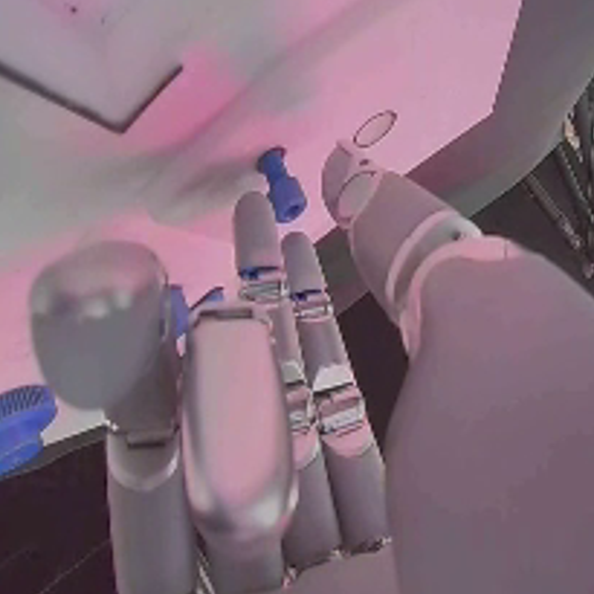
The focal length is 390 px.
The surface at <320, 44> appears at a camera distance of 4.2 inches.
Measured from the camera, the surface at <528, 42> is 6.6 inches away.
Looking through the camera, the surface at <123, 204> is about 4.8 inches away.
The camera sees the surface at <549, 68> at a depth of 8.5 inches.
Of the two, the surface at <192, 157> and the surface at <557, 241>, the one nearest the camera is the surface at <192, 157>.
